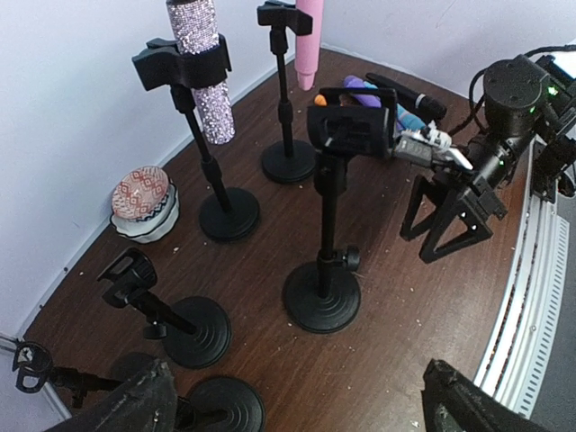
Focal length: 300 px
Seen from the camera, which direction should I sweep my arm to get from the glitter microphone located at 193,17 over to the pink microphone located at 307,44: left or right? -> right
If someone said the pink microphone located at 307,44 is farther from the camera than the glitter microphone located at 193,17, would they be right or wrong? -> right
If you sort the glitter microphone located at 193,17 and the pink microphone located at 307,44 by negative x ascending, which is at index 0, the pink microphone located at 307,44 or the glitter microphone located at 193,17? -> the pink microphone
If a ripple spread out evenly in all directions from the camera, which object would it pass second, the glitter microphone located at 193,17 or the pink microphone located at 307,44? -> the pink microphone
